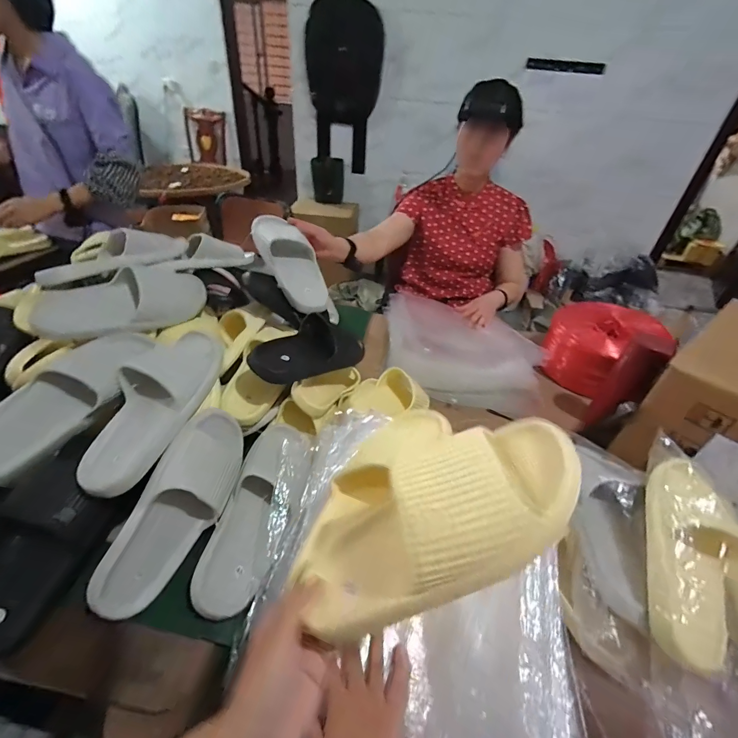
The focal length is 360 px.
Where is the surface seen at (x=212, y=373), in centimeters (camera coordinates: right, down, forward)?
(-24.9, 0.8, 57.0)

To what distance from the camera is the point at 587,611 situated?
0.37m

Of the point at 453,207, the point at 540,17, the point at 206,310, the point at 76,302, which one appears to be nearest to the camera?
the point at 76,302

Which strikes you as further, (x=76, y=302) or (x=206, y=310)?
(x=206, y=310)

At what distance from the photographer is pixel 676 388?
0.55 meters

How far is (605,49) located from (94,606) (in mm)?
2554

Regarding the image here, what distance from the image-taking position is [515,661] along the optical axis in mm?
376

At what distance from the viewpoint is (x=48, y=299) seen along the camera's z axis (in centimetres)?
55.9

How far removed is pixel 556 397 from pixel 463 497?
0.66 meters

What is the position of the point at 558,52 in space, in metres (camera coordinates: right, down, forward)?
(0.919, -1.536, 1.746)

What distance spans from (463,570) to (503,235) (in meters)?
1.10

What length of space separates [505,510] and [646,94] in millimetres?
2299

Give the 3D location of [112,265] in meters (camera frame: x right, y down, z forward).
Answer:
(-0.472, -0.191, 0.660)

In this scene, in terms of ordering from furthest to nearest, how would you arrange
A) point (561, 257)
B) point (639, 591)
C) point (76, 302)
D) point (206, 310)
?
point (561, 257), point (206, 310), point (76, 302), point (639, 591)

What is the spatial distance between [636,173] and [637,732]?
227.0cm

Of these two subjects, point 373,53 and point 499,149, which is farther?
point 373,53

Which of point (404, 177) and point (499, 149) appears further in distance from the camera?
point (404, 177)

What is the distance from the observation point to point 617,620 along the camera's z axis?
408 mm

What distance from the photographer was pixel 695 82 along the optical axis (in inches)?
61.63

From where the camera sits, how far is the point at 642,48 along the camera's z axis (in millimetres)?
1598

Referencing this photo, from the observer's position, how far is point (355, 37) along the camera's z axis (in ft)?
6.00

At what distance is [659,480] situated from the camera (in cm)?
45.6

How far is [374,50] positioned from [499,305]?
169.9cm
